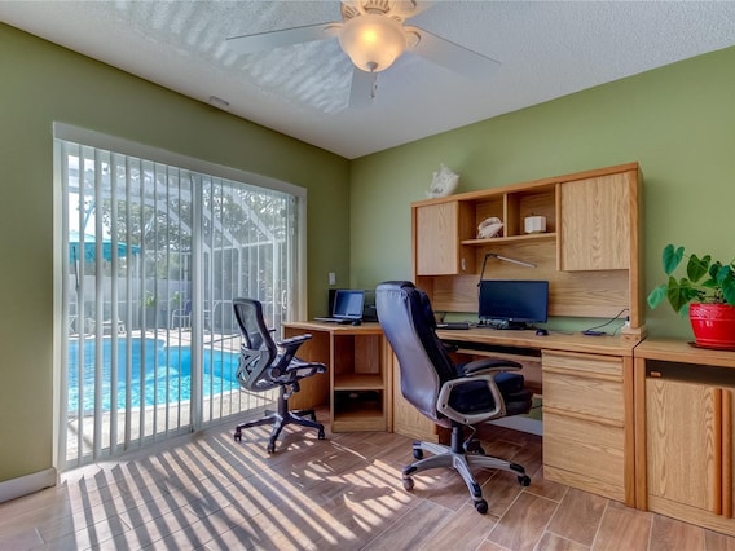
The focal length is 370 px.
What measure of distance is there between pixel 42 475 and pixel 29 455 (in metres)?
0.14

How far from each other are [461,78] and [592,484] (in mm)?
2592

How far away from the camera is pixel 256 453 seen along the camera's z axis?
8.28ft

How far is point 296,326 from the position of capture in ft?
10.8

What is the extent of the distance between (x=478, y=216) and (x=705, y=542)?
2340 millimetres

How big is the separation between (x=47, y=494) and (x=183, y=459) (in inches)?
26.7

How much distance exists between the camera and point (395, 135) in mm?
3486

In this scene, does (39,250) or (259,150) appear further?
(259,150)

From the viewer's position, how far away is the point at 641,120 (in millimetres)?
2477

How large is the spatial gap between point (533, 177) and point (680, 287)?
4.28 ft

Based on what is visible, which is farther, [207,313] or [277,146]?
[277,146]

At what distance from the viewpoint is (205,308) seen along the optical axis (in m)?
2.88

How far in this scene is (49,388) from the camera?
2.12 metres

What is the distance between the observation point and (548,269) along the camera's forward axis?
2.83 meters

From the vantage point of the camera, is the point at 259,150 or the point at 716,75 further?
the point at 259,150

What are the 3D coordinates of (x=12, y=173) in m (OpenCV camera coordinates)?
(-1.95, -0.56, 2.00)

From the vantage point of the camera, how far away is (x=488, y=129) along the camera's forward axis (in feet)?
10.3

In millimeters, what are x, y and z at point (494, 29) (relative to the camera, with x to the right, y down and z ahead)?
(695, -1344, 2011)

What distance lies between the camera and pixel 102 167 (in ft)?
7.75

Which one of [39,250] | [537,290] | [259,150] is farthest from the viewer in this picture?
[259,150]

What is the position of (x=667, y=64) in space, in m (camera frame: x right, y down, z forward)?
(1.91, -1.35, 2.36)

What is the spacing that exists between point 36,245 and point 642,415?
135 inches

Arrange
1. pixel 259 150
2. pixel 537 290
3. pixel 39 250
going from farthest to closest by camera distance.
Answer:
pixel 259 150 → pixel 537 290 → pixel 39 250
